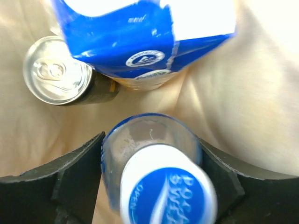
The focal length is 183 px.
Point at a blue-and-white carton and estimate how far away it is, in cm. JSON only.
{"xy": [145, 38], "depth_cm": 6.3}
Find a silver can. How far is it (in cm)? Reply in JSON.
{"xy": [57, 76], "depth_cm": 14.4}
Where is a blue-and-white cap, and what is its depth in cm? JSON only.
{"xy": [163, 187], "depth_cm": 6.8}
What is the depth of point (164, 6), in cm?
6.1
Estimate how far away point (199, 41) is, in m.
0.065
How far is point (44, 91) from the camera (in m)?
0.146
